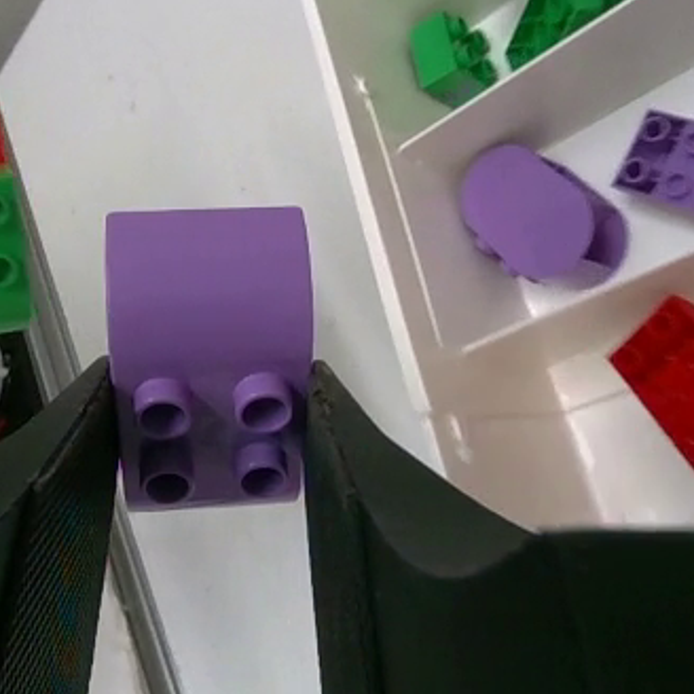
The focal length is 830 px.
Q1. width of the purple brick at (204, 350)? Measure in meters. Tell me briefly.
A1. For the purple brick at (204, 350), the width is 0.031 meters.

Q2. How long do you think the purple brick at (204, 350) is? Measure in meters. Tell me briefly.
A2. The longest measurement of the purple brick at (204, 350) is around 0.051 meters.

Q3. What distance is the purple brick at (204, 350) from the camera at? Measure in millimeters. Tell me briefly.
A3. From the lens, the purple brick at (204, 350) is about 129 millimeters away.

